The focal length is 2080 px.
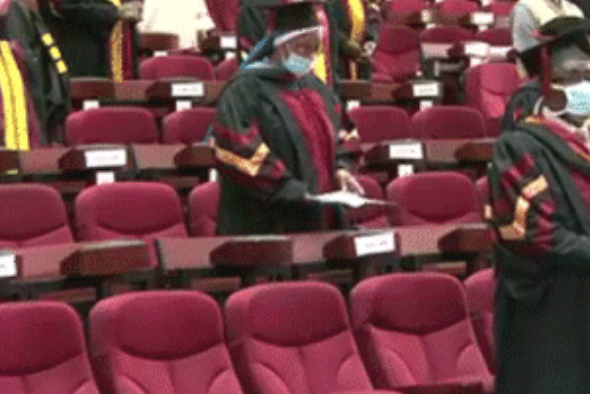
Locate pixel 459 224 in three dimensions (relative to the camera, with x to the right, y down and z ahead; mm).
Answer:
(788, 131, 9963)

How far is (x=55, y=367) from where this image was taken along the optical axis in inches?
275

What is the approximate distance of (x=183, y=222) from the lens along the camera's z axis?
373 inches

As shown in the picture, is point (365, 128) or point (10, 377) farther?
point (365, 128)

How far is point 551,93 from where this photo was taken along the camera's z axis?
26.2ft

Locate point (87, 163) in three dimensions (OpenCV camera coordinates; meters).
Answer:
(-0.98, -0.16, 9.89)

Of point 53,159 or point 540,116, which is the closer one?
point 540,116

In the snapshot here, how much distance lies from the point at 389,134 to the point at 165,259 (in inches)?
158

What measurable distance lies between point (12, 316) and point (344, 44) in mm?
5895

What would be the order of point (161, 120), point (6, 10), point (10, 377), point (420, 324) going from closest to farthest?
point (10, 377), point (420, 324), point (6, 10), point (161, 120)

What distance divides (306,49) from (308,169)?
523 mm

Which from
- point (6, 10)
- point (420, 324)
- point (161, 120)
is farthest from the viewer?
point (161, 120)

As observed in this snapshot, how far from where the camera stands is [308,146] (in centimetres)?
911

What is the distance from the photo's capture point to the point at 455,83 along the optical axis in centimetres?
1470

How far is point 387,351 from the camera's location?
8162 millimetres

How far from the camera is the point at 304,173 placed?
9095mm

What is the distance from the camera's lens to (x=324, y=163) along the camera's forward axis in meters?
9.21

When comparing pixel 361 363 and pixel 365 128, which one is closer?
pixel 361 363

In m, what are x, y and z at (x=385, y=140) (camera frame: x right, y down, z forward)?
(0.52, -0.33, 11.93)

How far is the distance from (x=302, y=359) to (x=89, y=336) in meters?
0.83

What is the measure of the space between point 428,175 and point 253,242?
2.25m

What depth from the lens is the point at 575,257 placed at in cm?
763

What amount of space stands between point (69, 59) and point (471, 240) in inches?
150
